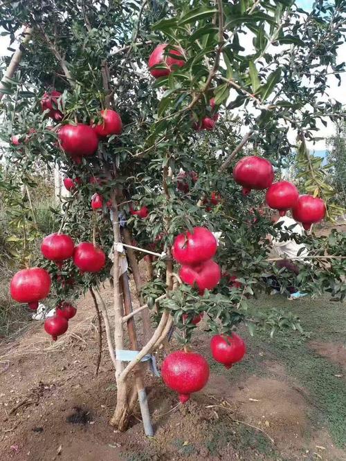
Exceeds 9 in in width: the ripe pomegranate near (185, 373)? (Y/N) -> N
Tell me if the green leaf near (196, 15) is wider than 0.31 in. (Y/N) -> Y
distance the ripe pomegranate near (185, 373) and the green leaf near (196, 15)
Round it. -> Measured point to point, the ripe pomegranate near (185, 373) and the green leaf near (196, 15) are 26 in apart.
The green leaf near (196, 15) — depth? Round it. -> Measured from the camera, the green leaf near (196, 15) is 31 in away.
